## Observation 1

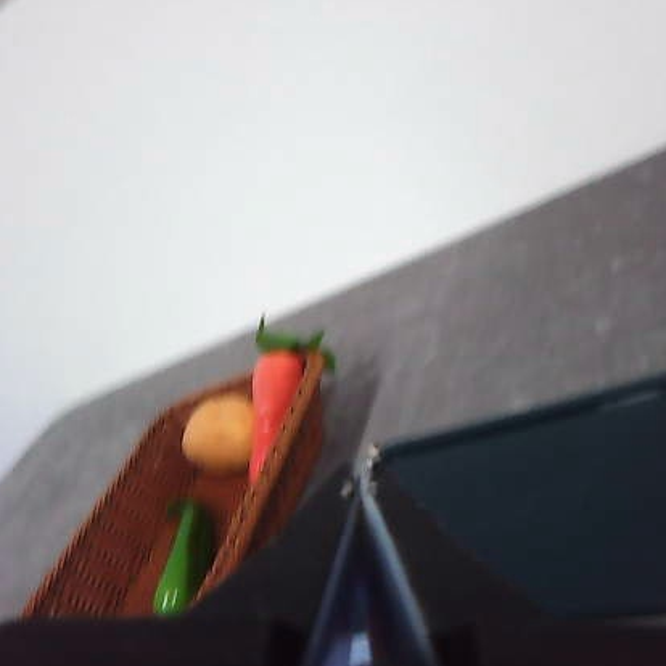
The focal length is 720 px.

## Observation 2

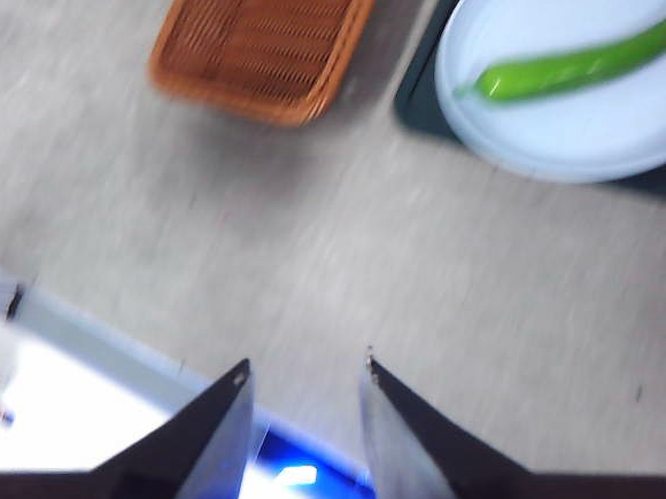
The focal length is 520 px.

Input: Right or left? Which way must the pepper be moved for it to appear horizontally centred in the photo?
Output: left
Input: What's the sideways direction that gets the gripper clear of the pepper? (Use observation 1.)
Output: right
